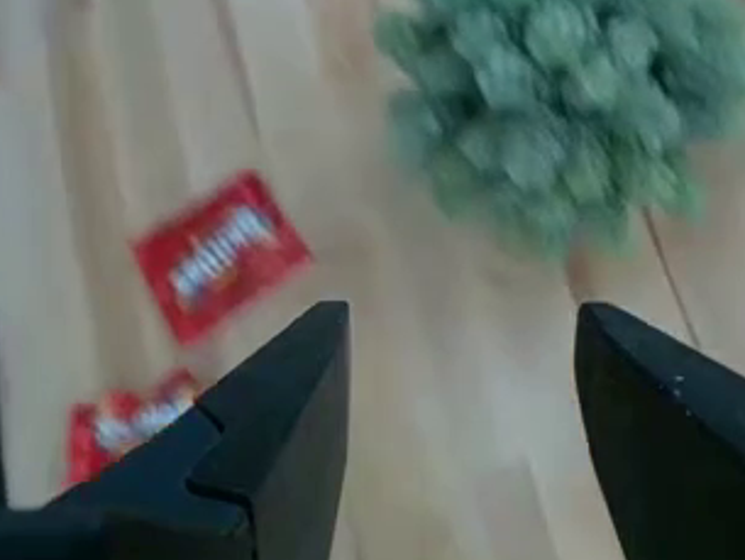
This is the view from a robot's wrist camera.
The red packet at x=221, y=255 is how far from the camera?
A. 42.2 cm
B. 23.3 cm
A
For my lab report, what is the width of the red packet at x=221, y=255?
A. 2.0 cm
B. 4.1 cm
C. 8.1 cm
C
